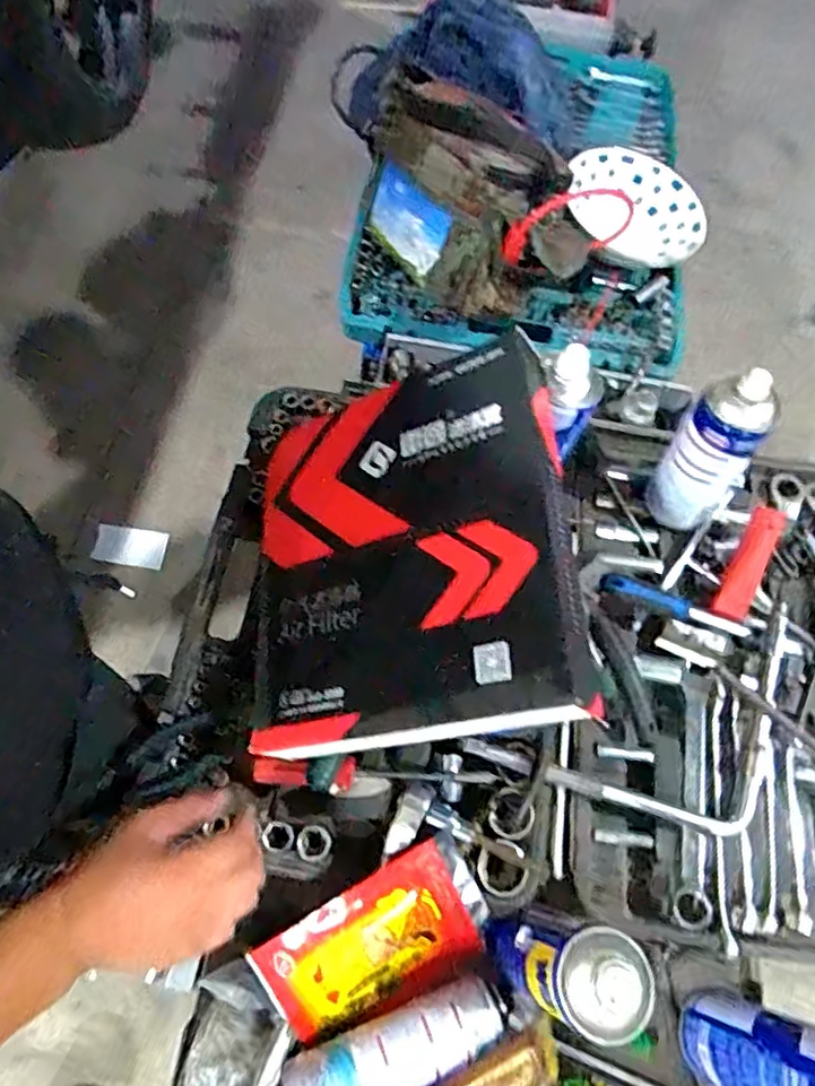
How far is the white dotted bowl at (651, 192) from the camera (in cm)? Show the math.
Edges: (567, 207), (704, 208)
Real size ≈ 19.3 cm
Apparent size = sqrt((704 - 567)^2 + (208 - 207)^2) = 137 px
Focal length ≈ 680 px
Depth = focal length * real size / apparent size = 680 * 19.3 / 137 = 95.8 cm
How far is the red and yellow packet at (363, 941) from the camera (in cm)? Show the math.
Edges: (274, 1007), (477, 886)
Real size ≈ 18.3 cm
Apparent size = sqrt((477 - 274)^2 + (1007 - 886)^2) = 236 px
Depth = focal length * real size / apparent size = 680 * 18.3 / 236 = 52.7 cm
